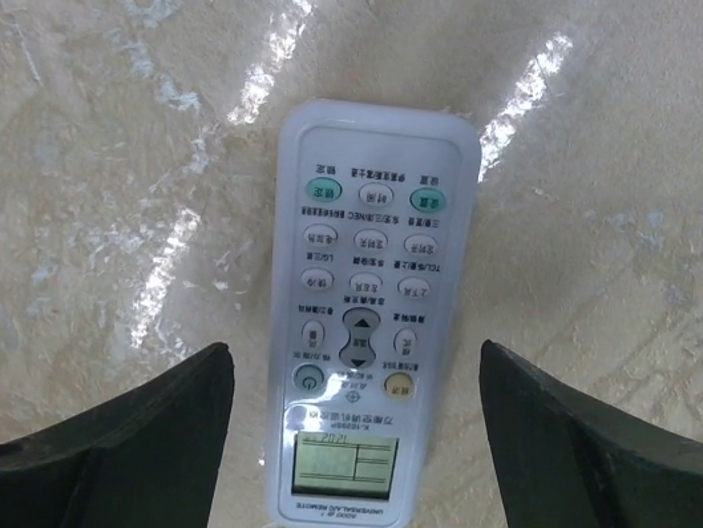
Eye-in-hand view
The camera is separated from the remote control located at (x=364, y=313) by 5.4 inches.
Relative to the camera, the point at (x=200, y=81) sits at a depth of 5.5 inches.
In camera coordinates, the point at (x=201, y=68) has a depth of 5.5 inches.
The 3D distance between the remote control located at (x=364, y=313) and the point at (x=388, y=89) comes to 2.3 inches.
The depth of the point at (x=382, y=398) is 5.8 inches.
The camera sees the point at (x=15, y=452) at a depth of 2.9 inches.
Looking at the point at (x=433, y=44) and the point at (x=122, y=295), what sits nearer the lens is the point at (x=433, y=44).
